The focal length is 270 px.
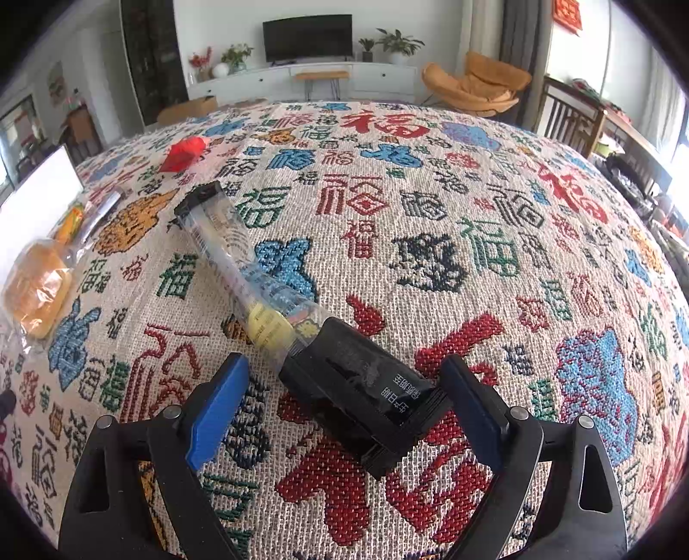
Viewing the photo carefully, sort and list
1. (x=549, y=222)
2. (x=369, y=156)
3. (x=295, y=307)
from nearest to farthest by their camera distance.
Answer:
1. (x=295, y=307)
2. (x=549, y=222)
3. (x=369, y=156)

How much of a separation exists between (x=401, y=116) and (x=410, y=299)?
0.334 metres

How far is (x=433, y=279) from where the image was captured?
0.148 metres

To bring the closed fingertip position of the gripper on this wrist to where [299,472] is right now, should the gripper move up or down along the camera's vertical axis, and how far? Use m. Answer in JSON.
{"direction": "down", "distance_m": 0.040}

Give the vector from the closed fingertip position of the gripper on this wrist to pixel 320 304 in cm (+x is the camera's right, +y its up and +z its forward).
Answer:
(-1.2, 2.7, 0.9)

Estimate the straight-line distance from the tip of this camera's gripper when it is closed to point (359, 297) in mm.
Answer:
34

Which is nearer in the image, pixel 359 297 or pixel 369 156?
pixel 359 297

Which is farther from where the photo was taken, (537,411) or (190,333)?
(190,333)

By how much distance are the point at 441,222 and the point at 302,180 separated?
0.393ft

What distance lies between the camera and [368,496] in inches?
3.20

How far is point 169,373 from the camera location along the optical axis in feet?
0.366

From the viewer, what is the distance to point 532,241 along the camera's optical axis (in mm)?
166

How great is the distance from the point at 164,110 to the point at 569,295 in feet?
10.525

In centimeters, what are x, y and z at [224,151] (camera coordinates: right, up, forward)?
(-14.0, 16.2, 27.0)

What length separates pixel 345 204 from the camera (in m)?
0.190

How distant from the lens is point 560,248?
0.163m

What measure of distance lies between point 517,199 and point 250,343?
253 mm

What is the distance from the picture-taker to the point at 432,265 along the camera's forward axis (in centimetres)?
15.5

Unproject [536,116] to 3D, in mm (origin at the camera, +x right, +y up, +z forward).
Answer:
(1606, 1391, 1398)

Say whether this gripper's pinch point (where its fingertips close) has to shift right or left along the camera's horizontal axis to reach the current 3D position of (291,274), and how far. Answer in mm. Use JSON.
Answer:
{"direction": "left", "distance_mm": 30}

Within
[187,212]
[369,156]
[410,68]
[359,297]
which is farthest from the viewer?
[410,68]

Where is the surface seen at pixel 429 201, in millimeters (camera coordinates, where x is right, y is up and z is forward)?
(71, 66, 196)

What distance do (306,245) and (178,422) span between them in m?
0.126

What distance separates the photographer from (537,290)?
14.1 centimetres

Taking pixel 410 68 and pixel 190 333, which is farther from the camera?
pixel 410 68

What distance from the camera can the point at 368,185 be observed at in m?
0.206

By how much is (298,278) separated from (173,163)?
19.4cm
